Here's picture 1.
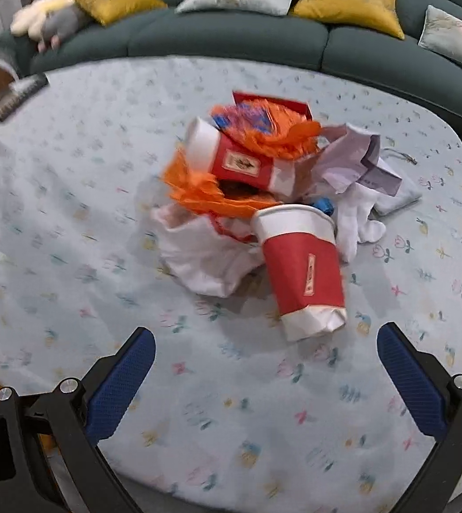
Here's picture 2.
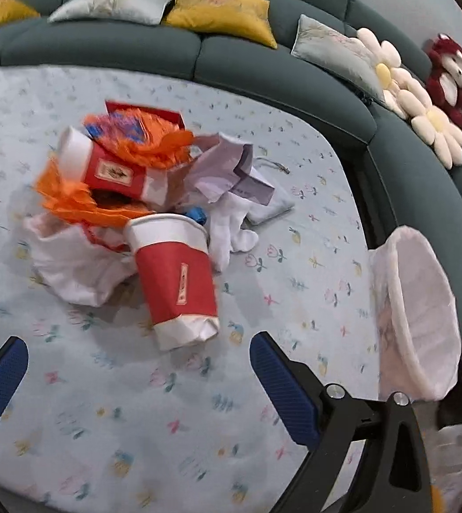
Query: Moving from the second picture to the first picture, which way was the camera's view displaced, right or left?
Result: Left.
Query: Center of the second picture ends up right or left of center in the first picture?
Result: Right.
